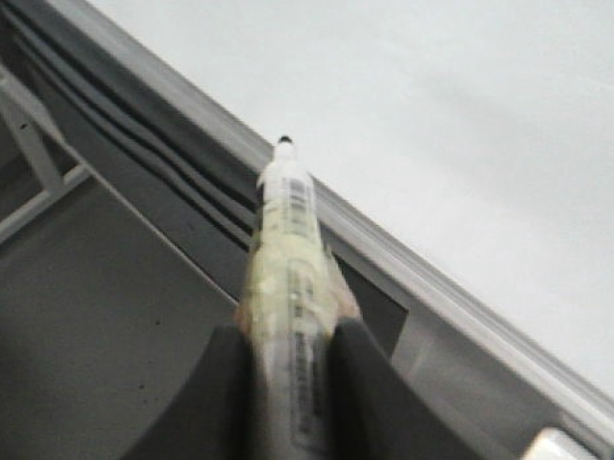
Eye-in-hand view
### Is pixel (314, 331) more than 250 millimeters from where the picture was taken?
No.

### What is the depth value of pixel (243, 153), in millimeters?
370 millimeters.

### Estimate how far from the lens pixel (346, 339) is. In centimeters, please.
10.5 centimeters.

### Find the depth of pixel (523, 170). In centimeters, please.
28.7 centimeters.

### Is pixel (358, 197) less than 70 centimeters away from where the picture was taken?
Yes.

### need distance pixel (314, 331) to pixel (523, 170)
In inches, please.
8.1 inches.

